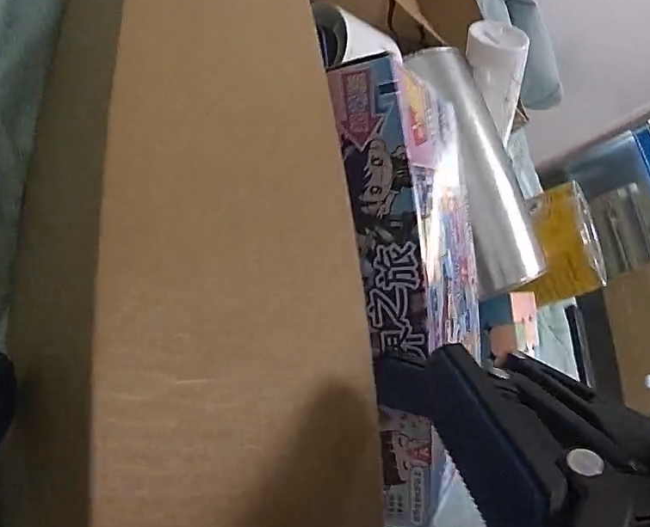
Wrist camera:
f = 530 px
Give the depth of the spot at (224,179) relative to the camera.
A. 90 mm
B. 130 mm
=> B
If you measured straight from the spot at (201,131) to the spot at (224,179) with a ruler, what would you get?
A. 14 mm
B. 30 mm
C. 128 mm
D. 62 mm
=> A
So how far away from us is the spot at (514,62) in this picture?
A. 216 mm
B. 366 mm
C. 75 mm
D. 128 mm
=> B
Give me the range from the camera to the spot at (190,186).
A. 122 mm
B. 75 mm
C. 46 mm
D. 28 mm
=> A
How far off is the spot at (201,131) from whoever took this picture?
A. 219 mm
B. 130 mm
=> B
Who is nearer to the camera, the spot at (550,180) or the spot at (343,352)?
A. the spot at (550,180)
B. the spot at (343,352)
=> B
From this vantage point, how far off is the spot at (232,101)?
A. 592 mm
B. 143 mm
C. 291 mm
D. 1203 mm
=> B
